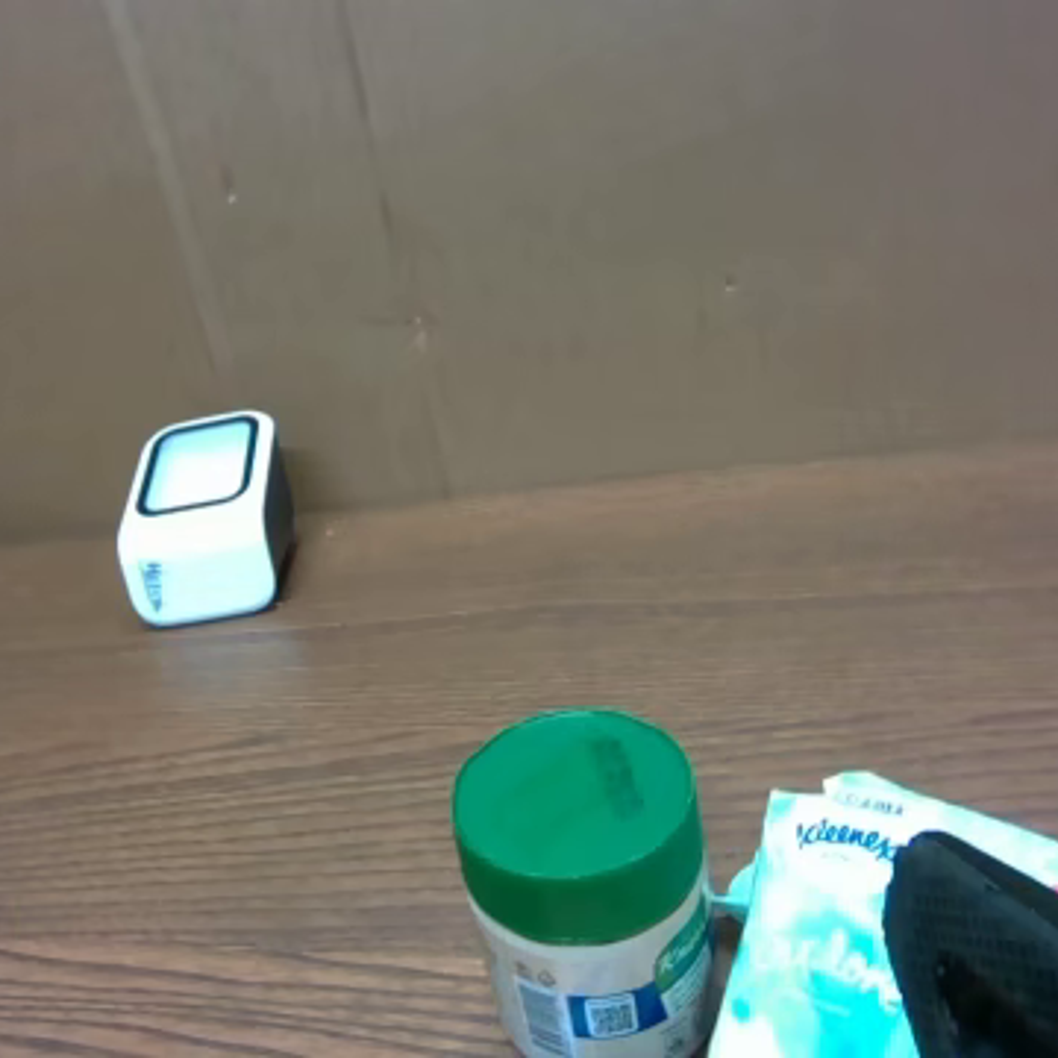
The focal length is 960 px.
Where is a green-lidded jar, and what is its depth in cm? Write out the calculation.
Location: (583, 877)
Edges: (470, 906), (705, 870)
Apparent span = √((705 − 470)² + (906 − 870)²) = 238 px
True span ≈ 6.0 cm
Depth = focal length × true span / apparent span = 960 × 6.0 / 238 = 24.2 cm
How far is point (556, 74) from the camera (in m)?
0.528
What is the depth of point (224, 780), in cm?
42.3
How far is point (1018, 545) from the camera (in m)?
0.456
